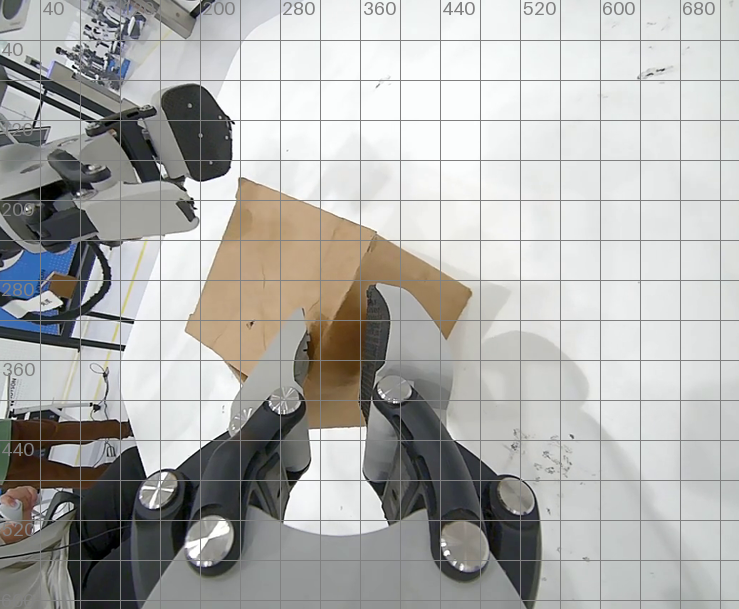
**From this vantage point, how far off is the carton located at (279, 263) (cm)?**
The estimated depth of the carton located at (279, 263) from the camera is 14.3 centimeters.

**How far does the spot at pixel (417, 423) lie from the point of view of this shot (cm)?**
The depth of the spot at pixel (417, 423) is 8.0 centimeters.

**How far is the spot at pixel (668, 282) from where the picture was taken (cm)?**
The range from the camera to the spot at pixel (668, 282) is 12.0 centimeters.

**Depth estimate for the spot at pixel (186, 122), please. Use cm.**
The range from the camera to the spot at pixel (186, 122) is 20.7 centimeters.

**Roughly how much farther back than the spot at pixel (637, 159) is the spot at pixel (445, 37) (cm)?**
The extra depth of the spot at pixel (445, 37) over the spot at pixel (637, 159) is 8.7 centimeters.

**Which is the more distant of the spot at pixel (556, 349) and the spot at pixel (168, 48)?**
Of the spot at pixel (556, 349) and the spot at pixel (168, 48), the one farther from the camera is the spot at pixel (168, 48).

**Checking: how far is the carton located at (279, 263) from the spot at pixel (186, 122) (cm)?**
The real-world distance between the carton located at (279, 263) and the spot at pixel (186, 122) is approximately 14.1 centimeters.

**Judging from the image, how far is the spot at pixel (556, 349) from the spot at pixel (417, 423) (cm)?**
The actual distance between the spot at pixel (556, 349) and the spot at pixel (417, 423) is close to 8.8 centimeters.

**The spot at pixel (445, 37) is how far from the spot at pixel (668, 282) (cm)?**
Between the spot at pixel (668, 282) and the spot at pixel (445, 37), the distance is 20.7 centimeters.

